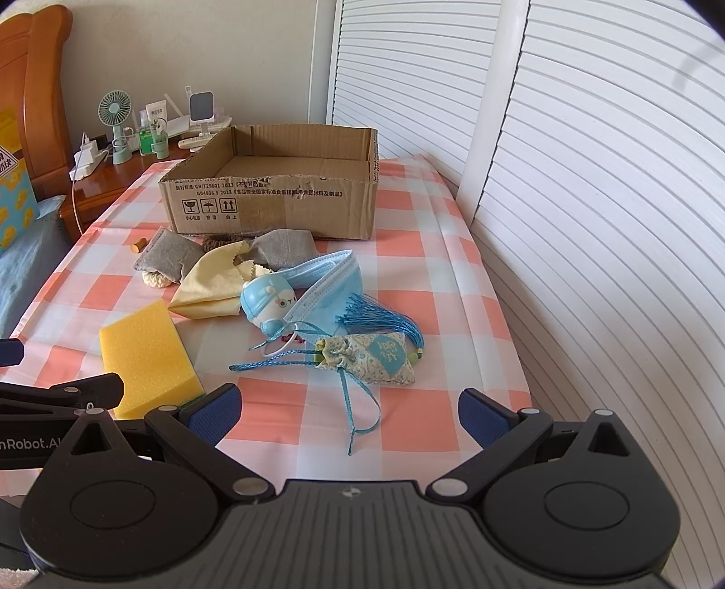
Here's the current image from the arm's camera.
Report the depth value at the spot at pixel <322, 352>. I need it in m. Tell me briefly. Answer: Roughly 0.241 m.
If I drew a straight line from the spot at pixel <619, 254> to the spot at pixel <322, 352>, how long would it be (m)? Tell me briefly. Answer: Looks like 0.321 m.
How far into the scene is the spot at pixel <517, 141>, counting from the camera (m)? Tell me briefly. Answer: That's 0.363 m.
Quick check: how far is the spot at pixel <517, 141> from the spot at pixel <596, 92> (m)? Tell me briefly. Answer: Somewhere around 0.142 m.
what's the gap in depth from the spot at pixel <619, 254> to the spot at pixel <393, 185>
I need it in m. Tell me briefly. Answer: Estimated 0.223 m.
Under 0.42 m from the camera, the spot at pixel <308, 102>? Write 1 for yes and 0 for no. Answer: 0
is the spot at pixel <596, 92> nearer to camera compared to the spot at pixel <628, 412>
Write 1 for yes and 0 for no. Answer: 1
